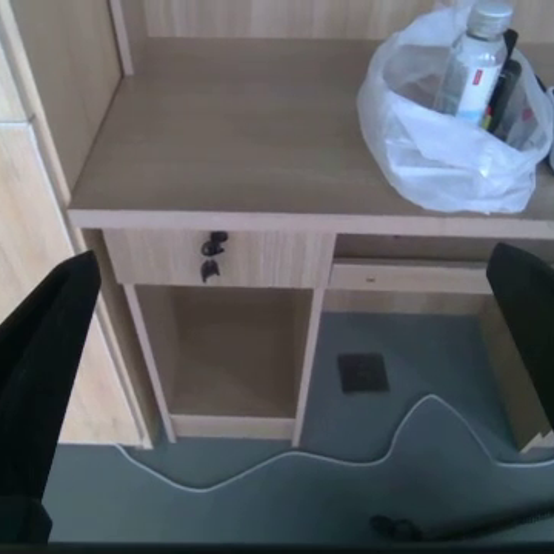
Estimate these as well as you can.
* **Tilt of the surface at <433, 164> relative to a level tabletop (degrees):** 87
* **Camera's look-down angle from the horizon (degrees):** 50
